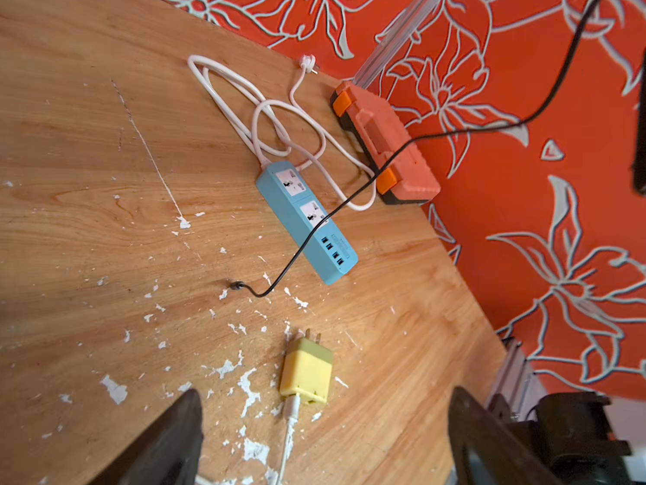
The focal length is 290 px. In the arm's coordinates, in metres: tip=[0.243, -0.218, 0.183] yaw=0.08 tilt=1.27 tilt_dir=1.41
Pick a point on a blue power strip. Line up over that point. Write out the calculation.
Blue power strip: pixel (308, 221)
Spot straight below the gripper: (173, 458)
Gap right in the picture: about 0.076 m
Gap up in the picture: about 0.223 m
Picture right, in the arm's axes = (cos(yaw), sin(yaw)) = (cos(0.08), sin(0.08)) = (0.997, 0.080)
Picture up, in the arm's axes = (-sin(yaw), cos(yaw)) = (-0.080, 0.997)
Move = gap right * picture right + gap up * picture up = 0.076 * (0.997, 0.080) + 0.223 * (-0.080, 0.997) = (0.058, 0.228) m
New position = tip + move = (0.243, -0.218) + (0.058, 0.228) = (0.301, 0.010) m
Length of the move = sqrt(0.058^2 + 0.228^2) = 0.235 m
Lined up already (within 0.02 m)? 0.235 >= 0.02, so no
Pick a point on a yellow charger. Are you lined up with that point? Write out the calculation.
Yellow charger: pixel (306, 374)
Spot straight below the gripper: (173, 458)
Gap right in the picture: about 0.088 m
Gap up in the picture: about 0.060 m
Picture right, in the arm's axes = (cos(yaw), sin(yaw)) = (cos(0.08), sin(0.08)) = (0.997, 0.080)
Picture up, in the arm's axes = (-sin(yaw), cos(yaw)) = (-0.080, 0.997)
Move = gap right * picture right + gap up * picture up = 0.088 * (0.997, 0.080) + 0.060 * (-0.080, 0.997) = (0.083, 0.067) m
New position = tip + move = (0.243, -0.218) + (0.083, 0.067) = (0.326, -0.151) m
Length of the move = sqrt(0.083^2 + 0.067^2) = 0.107 m
Lined up (within 0.02 m)? 0.107 >= 0.02, so no
